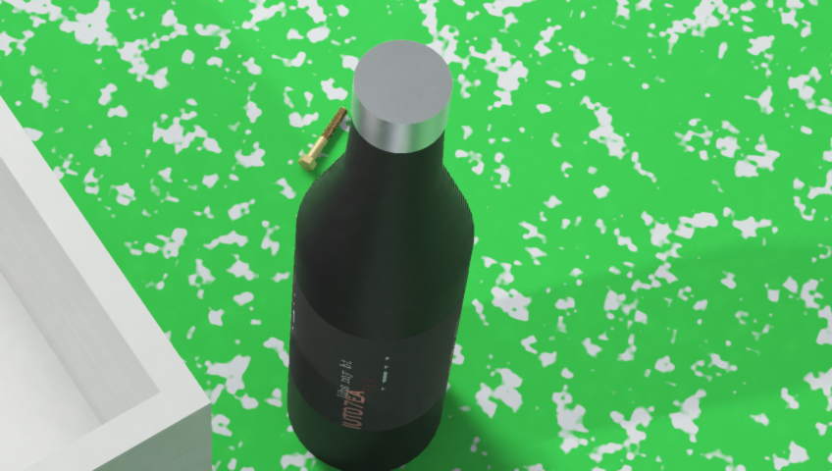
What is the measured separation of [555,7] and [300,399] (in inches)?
9.04

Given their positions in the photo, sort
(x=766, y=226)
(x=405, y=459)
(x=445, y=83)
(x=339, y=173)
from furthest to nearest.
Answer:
(x=766, y=226), (x=405, y=459), (x=339, y=173), (x=445, y=83)

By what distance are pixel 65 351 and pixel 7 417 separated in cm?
3.5

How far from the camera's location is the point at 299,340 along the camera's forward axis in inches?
33.76

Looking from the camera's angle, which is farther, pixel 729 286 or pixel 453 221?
pixel 729 286

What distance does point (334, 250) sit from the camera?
792 millimetres

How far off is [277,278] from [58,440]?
109mm

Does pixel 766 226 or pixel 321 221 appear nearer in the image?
pixel 321 221

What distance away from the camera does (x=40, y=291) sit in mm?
896

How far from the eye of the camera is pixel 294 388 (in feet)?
2.941

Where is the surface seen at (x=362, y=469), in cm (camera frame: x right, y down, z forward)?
(-2.0, 8.8, 91.8)

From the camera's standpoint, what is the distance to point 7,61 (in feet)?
3.273

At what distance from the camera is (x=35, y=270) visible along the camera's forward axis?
88.4cm

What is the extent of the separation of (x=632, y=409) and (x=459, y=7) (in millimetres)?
195

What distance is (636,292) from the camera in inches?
38.05

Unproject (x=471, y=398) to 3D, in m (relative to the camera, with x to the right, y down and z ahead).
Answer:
(0.021, 0.063, 0.939)

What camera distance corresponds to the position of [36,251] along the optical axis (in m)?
0.866
